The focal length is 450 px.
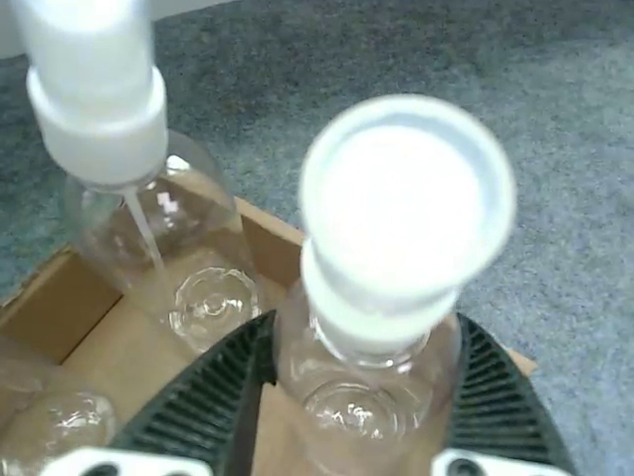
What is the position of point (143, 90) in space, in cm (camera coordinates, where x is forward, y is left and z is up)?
(7.8, 2.9, 2.5)

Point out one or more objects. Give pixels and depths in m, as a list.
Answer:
- capped bottle (397,258): 0.057 m

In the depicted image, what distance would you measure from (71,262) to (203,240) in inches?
2.67

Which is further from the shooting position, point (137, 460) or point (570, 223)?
point (570, 223)

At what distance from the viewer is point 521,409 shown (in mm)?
85

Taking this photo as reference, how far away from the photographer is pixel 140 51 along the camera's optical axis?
0.235ft

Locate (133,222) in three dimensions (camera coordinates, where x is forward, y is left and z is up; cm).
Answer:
(10.5, 4.2, 0.4)

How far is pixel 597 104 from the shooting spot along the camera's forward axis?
0.811 ft

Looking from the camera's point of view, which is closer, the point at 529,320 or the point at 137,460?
the point at 137,460

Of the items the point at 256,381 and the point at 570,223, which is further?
the point at 570,223

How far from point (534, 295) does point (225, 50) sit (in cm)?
21.3

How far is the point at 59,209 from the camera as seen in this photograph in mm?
214

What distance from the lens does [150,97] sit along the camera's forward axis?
0.081 meters

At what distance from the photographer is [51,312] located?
0.163 m

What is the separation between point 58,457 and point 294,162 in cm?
15.6

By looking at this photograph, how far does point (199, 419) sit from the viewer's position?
8.3 cm

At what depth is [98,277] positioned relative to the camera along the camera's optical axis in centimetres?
17.5

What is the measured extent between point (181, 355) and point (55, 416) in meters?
0.049
